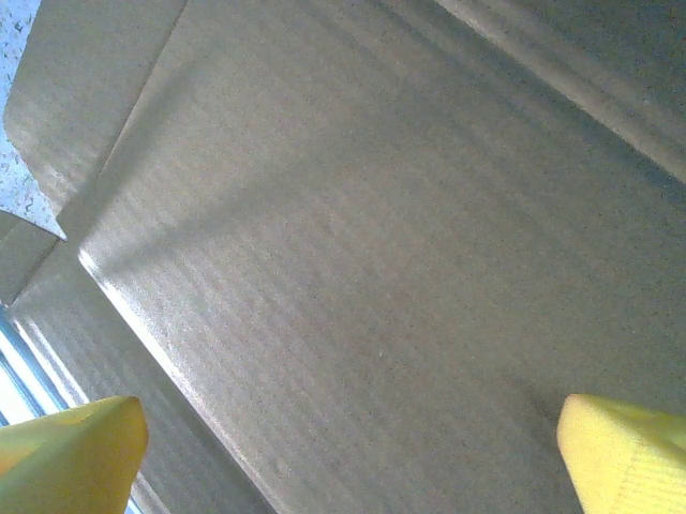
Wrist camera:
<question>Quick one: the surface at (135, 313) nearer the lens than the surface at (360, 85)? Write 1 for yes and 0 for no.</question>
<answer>0</answer>
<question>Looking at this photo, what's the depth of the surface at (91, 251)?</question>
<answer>Approx. 7.1 inches.</answer>
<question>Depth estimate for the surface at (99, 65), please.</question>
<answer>Approx. 6.7 inches.</answer>
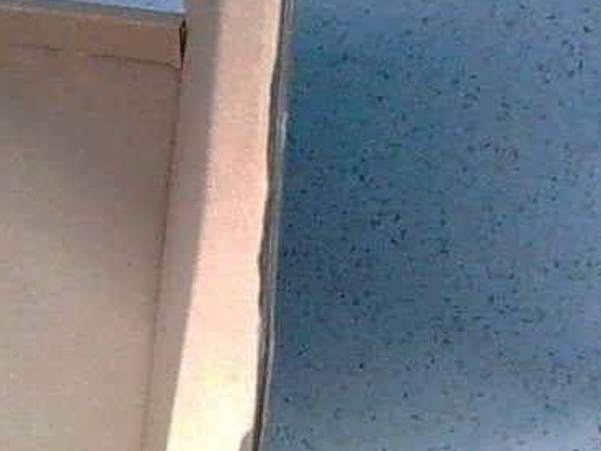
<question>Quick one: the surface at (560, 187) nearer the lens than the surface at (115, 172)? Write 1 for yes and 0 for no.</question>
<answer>1</answer>
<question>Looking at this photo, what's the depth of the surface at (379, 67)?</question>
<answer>Approx. 11.4 inches.</answer>
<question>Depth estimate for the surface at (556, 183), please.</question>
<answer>Approx. 9.8 inches.</answer>
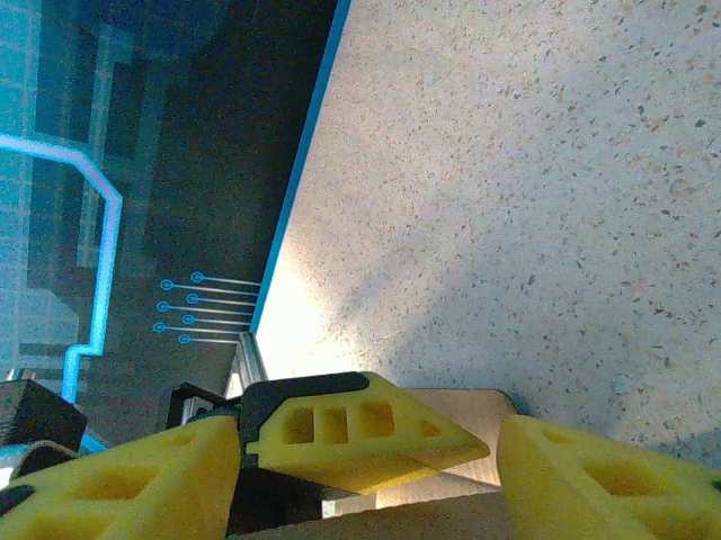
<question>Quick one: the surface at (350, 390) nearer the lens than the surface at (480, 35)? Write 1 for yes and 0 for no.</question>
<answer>1</answer>
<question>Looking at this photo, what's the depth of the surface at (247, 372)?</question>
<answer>Approx. 25.7 inches.</answer>
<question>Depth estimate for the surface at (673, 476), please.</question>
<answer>Approx. 2.5 inches.</answer>
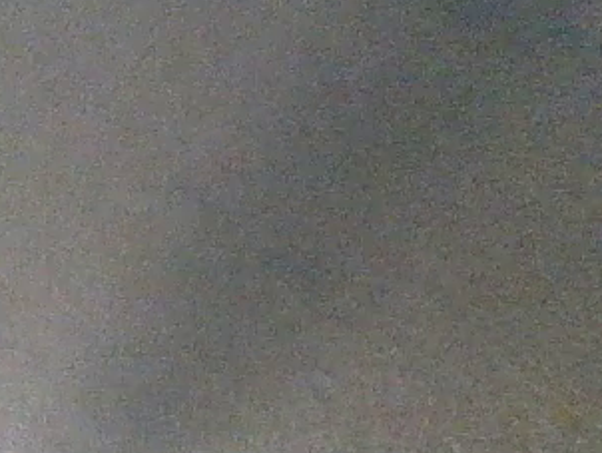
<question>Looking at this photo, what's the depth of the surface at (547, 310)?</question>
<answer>Approx. 3.9 inches.</answer>
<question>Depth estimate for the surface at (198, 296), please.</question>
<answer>Approx. 4.5 inches.</answer>
